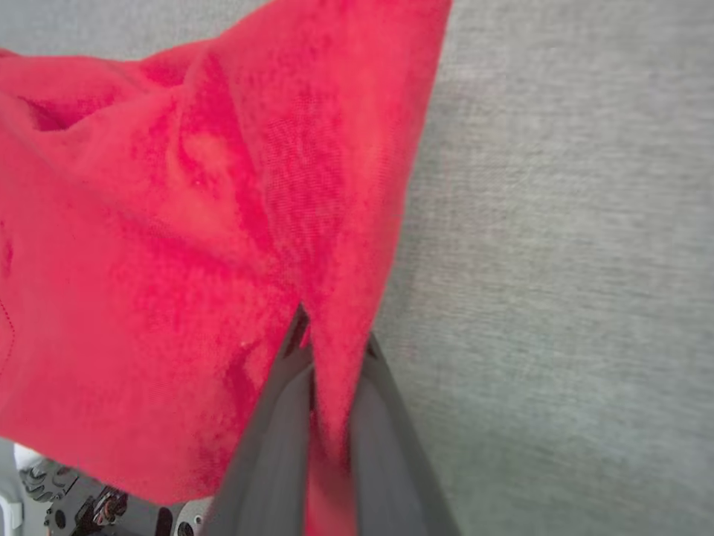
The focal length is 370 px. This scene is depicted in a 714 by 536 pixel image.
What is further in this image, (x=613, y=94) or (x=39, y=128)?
(x=39, y=128)

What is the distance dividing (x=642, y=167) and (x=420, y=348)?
7.5cm

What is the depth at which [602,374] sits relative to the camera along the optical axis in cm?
10.3

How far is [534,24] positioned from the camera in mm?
107

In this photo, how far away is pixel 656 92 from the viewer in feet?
0.324

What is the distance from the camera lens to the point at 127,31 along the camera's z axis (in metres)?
0.155

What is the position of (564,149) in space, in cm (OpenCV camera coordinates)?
(5.6, -3.2, 10.4)

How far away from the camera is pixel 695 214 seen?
9.6 cm

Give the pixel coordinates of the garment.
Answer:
[167,253]

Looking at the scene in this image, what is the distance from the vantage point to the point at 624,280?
3.97 inches

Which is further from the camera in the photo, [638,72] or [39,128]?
[39,128]

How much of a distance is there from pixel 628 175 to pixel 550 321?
4.3 centimetres

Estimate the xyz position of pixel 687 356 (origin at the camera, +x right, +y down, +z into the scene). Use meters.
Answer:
(0.082, 0.022, 0.097)

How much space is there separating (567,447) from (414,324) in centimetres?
5.2

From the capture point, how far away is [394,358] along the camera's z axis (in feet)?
0.391

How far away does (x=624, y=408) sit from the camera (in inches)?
3.98

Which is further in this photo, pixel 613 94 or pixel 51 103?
pixel 51 103

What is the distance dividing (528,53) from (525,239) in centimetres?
5.3
